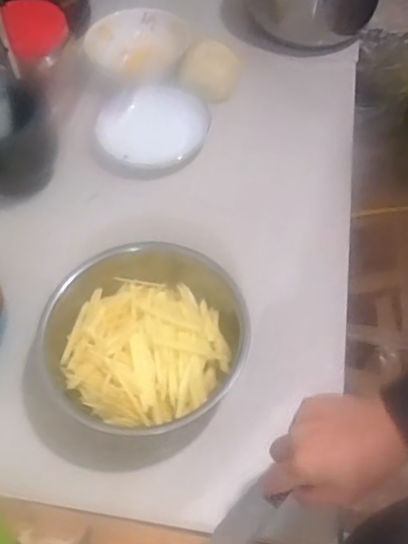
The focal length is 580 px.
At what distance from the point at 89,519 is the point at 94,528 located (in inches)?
0.60

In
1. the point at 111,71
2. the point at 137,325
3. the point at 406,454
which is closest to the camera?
the point at 406,454

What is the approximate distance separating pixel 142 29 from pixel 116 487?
0.788 metres

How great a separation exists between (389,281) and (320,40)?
0.922 m

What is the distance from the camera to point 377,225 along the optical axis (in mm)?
1838

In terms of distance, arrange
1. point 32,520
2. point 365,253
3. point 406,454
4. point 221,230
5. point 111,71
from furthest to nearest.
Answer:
point 365,253
point 111,71
point 221,230
point 32,520
point 406,454

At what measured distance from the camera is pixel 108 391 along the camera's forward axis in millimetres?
646

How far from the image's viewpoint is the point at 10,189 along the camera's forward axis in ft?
2.811

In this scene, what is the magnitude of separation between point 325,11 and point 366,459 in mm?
796

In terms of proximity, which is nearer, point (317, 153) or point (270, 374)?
point (270, 374)

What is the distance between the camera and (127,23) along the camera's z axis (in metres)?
1.036

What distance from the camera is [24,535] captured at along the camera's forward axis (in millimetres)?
606

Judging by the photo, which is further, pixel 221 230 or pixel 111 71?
pixel 111 71

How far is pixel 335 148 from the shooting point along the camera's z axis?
944mm

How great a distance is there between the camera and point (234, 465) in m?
0.656

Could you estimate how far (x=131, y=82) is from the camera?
100.9 cm

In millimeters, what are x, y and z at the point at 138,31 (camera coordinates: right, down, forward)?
(-119, -440, 1042)

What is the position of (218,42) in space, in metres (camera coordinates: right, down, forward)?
(0.026, -0.404, 1.002)

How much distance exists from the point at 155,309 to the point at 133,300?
3.5cm

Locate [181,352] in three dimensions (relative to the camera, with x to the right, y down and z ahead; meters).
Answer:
(-0.026, 0.093, 0.679)

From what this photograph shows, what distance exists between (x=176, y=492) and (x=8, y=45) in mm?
663

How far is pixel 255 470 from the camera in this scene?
65.0 centimetres
